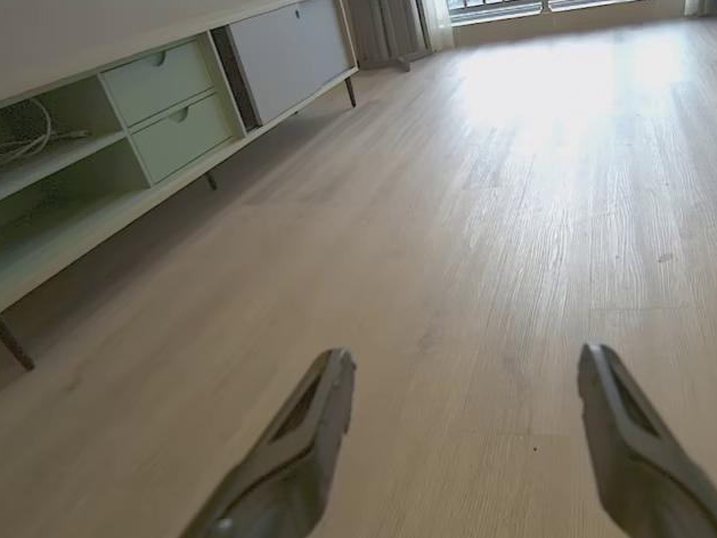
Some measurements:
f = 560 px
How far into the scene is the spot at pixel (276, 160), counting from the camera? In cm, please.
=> I'd say 222.6 centimetres.
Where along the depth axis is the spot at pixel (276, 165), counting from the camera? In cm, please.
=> Approximately 214.6 centimetres.
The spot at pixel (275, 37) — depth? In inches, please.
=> It's 80.7 inches away.
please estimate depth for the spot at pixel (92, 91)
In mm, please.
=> Depth: 1461 millimetres.
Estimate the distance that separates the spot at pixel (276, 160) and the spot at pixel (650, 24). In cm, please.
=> Roughly 223.7 centimetres in a straight line.
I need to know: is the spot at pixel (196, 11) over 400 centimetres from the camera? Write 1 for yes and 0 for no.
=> 0
